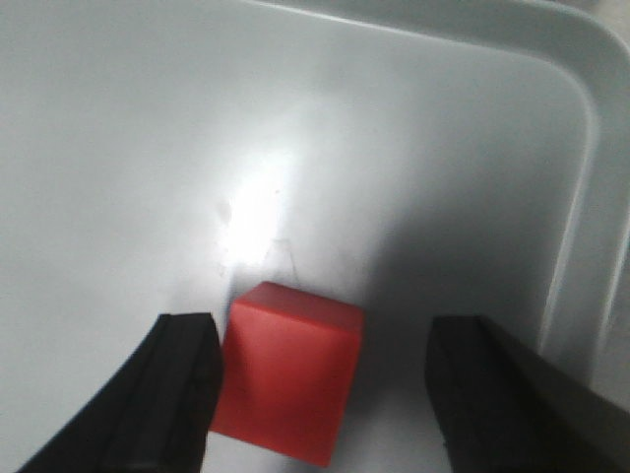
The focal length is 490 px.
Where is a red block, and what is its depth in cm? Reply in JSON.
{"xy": [291, 344], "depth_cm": 12.8}
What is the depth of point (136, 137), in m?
0.171
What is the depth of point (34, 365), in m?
0.177
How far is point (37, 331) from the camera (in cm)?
17.7
